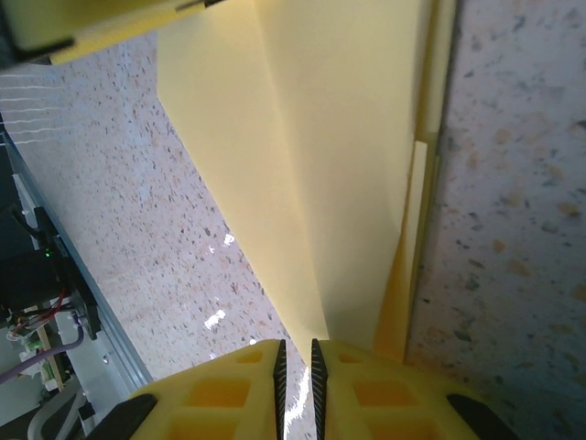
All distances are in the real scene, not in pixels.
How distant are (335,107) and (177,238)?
113 millimetres

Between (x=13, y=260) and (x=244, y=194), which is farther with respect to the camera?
(x=13, y=260)

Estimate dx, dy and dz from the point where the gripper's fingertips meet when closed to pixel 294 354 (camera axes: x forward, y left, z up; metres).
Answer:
(0.026, 0.001, -0.009)

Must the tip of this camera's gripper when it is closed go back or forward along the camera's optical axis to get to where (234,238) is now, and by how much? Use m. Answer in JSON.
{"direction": "forward", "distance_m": 0.033}

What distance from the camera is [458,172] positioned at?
6.3cm

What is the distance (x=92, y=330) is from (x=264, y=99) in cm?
39.8

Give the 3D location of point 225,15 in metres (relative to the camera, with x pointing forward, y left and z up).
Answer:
(0.094, 0.018, 0.055)

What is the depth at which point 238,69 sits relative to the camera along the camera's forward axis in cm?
9.7

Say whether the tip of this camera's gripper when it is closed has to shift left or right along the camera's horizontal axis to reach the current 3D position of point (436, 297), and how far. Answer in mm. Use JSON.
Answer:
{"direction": "right", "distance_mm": 28}

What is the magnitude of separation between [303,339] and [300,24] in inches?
3.39

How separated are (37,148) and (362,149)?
43.4 centimetres

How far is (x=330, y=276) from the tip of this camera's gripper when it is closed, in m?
0.022

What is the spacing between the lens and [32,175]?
472 millimetres

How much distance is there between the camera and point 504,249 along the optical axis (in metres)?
0.060

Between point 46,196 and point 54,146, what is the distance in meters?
0.157

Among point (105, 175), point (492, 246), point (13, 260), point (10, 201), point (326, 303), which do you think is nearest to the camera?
point (492, 246)

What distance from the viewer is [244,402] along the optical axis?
6.0 centimetres

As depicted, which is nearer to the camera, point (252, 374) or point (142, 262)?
point (252, 374)

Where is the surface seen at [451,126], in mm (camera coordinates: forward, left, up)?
(61, -27, 17)

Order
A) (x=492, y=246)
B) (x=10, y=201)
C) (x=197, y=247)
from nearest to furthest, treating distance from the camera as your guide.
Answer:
(x=492, y=246) → (x=197, y=247) → (x=10, y=201)

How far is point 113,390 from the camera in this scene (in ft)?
1.436

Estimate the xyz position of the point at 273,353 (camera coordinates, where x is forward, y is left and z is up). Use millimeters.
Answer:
(79, 5, -29)

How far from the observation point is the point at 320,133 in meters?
0.081

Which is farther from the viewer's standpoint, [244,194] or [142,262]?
[142,262]

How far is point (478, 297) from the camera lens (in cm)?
6.6

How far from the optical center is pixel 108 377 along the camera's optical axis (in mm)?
438

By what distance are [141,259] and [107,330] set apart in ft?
0.684
